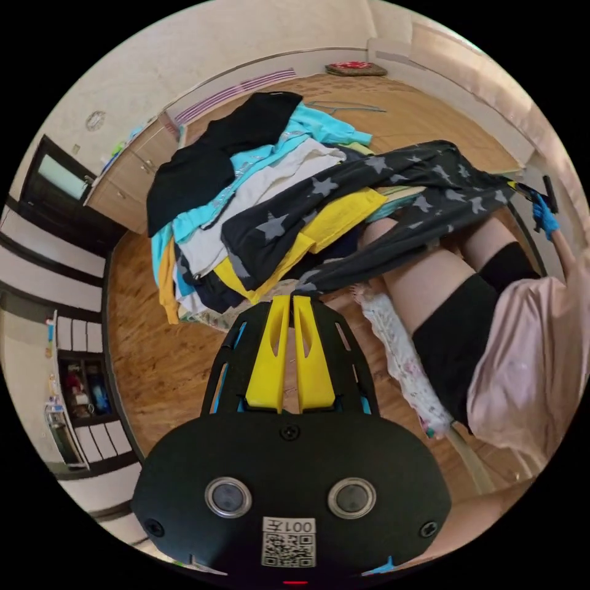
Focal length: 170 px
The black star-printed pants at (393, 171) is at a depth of 330 mm.
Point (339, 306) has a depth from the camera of 870 mm.
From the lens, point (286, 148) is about 369 mm away.
